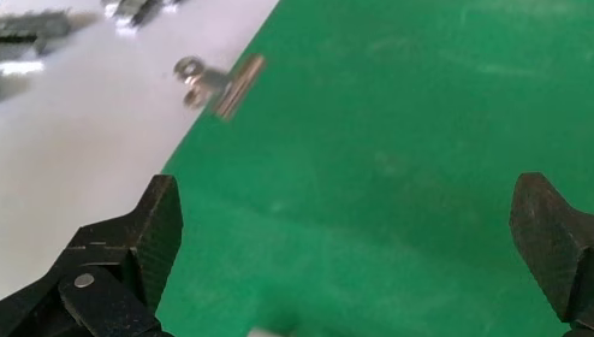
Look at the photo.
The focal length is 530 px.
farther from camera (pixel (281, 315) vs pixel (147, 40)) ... pixel (147, 40)
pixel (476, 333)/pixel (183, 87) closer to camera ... pixel (476, 333)
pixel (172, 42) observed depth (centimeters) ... 64.4
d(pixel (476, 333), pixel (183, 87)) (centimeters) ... 41.8
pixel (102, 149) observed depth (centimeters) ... 53.3
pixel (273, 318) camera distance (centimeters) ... 31.1
